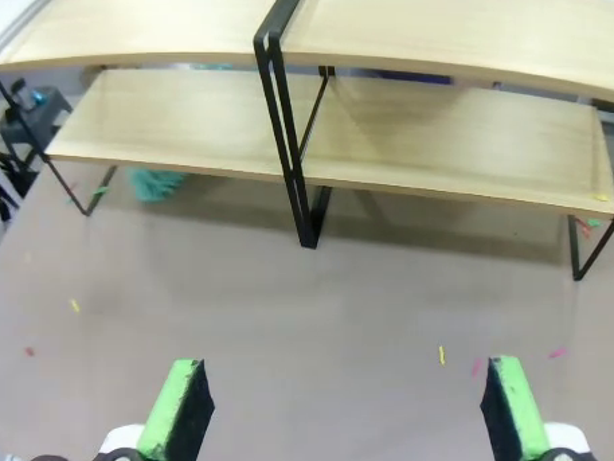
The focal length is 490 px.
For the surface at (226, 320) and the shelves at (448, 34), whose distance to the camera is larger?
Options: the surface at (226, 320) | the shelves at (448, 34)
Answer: the surface at (226, 320)
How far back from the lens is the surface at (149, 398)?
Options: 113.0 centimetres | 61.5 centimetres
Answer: 61.5 centimetres
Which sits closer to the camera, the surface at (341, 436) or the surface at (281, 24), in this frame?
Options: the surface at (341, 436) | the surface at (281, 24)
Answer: the surface at (281, 24)
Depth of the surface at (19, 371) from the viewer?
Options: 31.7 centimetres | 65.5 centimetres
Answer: 65.5 centimetres
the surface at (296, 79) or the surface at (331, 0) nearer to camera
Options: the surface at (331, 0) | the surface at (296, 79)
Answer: the surface at (331, 0)
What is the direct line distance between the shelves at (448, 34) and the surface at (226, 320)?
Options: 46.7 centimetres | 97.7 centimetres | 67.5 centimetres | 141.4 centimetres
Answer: 46.7 centimetres
